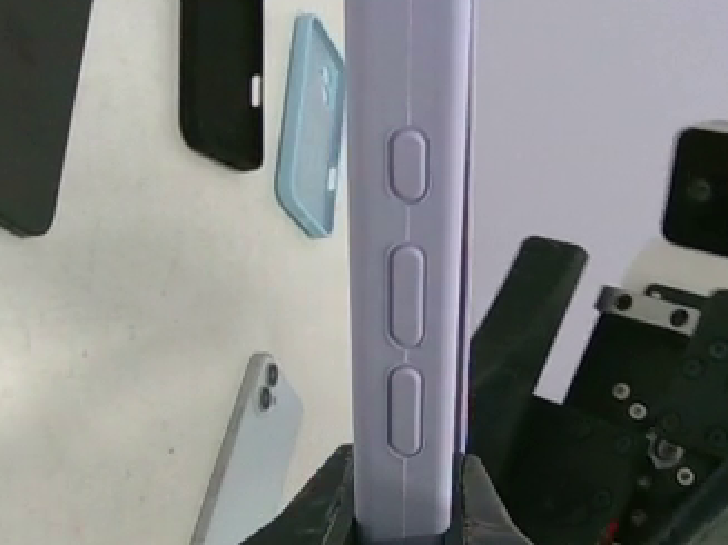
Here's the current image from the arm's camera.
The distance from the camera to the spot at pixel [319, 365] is sixty-five centimetres.
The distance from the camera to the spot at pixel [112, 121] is forty-three centimetres.
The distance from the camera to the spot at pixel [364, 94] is nine centimetres.
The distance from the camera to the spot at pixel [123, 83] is forty-four centimetres.
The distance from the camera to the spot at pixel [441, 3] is nine centimetres.
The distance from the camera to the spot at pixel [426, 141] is nine centimetres.
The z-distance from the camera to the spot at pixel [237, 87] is fifty-four centimetres.
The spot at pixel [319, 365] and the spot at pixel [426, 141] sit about fifty-six centimetres from each other.
